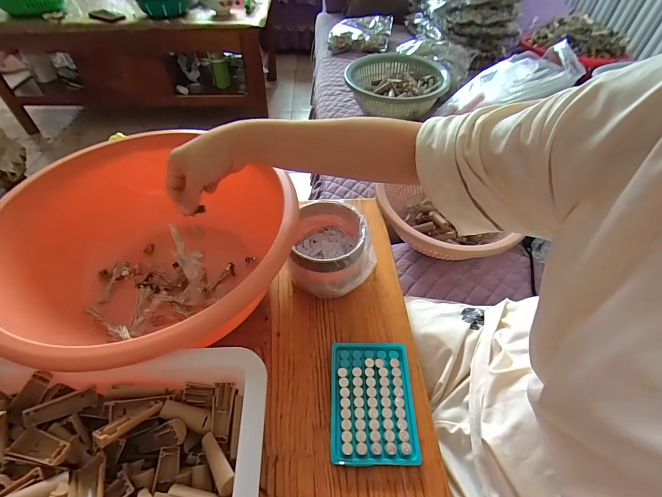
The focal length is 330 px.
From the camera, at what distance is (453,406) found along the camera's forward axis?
416mm

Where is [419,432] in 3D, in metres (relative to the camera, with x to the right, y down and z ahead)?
(0.100, 0.207, 0.372)

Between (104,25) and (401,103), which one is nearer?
(401,103)

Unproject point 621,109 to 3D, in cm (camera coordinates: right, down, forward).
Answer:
(17.7, -8.5, 20.1)

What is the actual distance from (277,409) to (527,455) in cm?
26.4

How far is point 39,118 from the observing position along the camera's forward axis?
1707mm

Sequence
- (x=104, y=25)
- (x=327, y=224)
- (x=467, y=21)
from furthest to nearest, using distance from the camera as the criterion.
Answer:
(x=104, y=25) > (x=467, y=21) > (x=327, y=224)

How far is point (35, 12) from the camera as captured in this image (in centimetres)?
129.8

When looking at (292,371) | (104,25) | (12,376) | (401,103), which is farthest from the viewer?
(104,25)

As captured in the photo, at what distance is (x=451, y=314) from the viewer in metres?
0.487

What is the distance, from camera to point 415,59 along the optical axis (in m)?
1.051

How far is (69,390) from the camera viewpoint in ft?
0.987

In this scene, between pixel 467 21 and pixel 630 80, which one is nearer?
pixel 630 80

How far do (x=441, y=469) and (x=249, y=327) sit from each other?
0.284 meters

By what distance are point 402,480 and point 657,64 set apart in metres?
0.398

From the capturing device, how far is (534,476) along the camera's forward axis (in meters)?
0.311

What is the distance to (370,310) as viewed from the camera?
1.553 feet

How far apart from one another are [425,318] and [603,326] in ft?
0.886

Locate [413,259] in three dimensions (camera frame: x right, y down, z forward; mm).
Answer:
(166, 23, 661)

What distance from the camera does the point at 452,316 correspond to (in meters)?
0.482

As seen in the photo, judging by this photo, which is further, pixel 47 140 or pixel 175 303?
pixel 47 140

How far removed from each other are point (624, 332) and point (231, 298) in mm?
305

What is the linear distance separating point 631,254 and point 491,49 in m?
1.355
